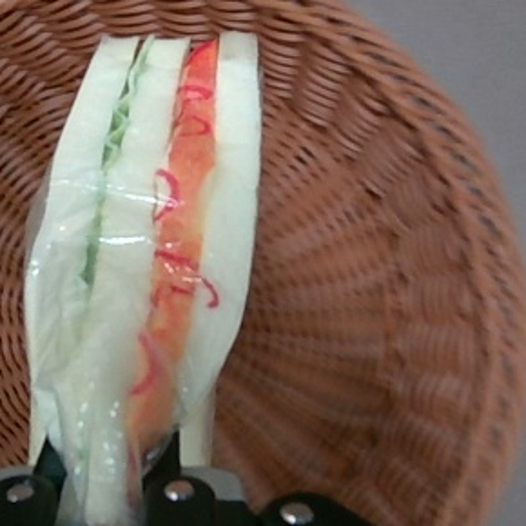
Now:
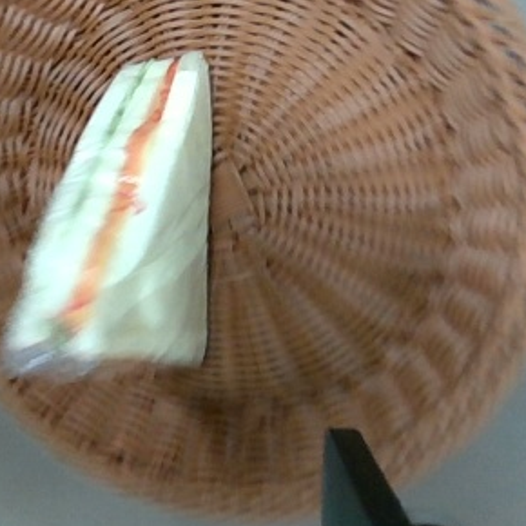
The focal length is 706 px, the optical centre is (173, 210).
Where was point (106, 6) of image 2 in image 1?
[47, 85]
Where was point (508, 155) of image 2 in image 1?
[468, 324]
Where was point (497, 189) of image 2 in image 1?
[451, 356]
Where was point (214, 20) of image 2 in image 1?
hidden
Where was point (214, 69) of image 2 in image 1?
hidden
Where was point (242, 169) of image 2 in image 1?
hidden
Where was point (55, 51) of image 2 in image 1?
out of view
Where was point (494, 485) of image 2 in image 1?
out of view
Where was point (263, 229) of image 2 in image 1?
hidden
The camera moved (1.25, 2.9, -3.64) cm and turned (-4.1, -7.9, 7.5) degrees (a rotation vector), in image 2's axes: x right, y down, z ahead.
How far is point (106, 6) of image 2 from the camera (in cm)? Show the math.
Match in image 1: (47, 85)
Lens distortion: small
Corrected for the turn = (47, 85) rotated by (4.1, 7.9, -7.5) degrees = (126, 46)
Shift in y = 46 - 6 = 40 px
Pixels from centre = 46 - 210 = -164 px
Depth = (focal length * move down - pixels from centre * move ahead) / shift = (706 * 2.9 - (-164) * (-3.64)) / 40 = (2047.4 - 596.96) / 40 = 1450.44 / 40 = 36.3 cm
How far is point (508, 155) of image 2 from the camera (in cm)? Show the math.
Match in image 1: (468, 324)
Lens distortion: small
Corrected for the turn = (468, 324) rotated by (4.1, 7.9, -7.5) degrees = (597, 231)
Shift in x = 597 - 508 = 89 px
Pixels from centre = 597 - 173 = 424 px
Depth = (focal length * move right - pixels from centre * move ahead) / shift = (706 * 1.25 - 424 * (-3.64)) / 89 = (882.5 - (-1543.36)) / 89 = 2425.86 / 89 = 27.3 cm
